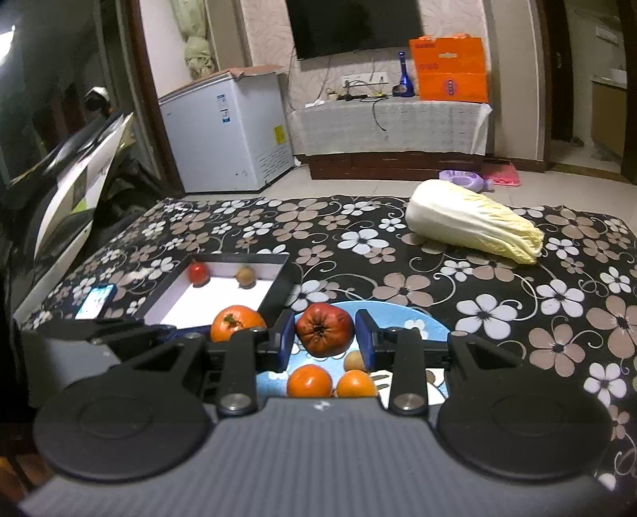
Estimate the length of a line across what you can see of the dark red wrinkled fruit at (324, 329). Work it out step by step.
Physical size ~ 2.7 cm
Edge pixels: (303, 347), (347, 312)
Apparent size = sqrt((347 - 303)**2 + (347 - 312)**2) = 56 px
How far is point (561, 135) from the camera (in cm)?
215.8
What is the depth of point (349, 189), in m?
1.811
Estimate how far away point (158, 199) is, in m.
1.438
